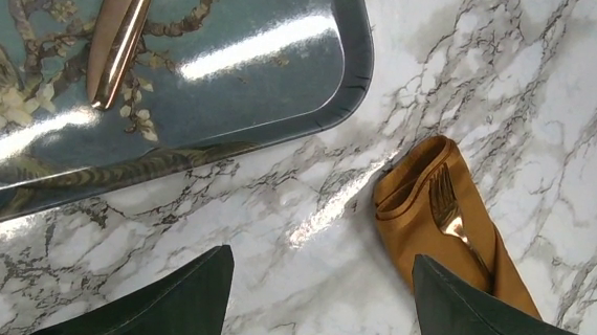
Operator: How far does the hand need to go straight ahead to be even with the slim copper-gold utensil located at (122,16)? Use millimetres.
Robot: around 110 millimetres
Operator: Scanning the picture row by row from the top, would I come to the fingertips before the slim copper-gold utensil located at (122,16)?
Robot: no
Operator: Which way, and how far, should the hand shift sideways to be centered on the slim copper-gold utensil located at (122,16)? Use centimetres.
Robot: left by 9.4 centimetres
